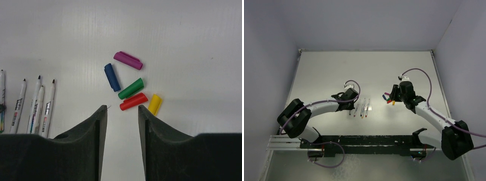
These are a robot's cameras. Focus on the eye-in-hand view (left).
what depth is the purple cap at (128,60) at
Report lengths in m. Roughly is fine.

0.21 m

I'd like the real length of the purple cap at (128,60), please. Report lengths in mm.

42 mm

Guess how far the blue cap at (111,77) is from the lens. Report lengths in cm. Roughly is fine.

22 cm

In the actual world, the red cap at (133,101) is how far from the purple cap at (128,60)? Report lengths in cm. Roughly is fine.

6 cm

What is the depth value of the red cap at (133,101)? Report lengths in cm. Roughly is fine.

21 cm

